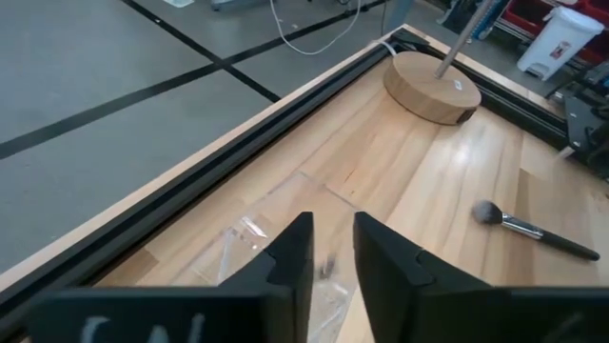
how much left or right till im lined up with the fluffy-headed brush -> 0.220 m right, more or less.
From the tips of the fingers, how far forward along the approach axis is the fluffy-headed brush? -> About 0.184 m, forward only.
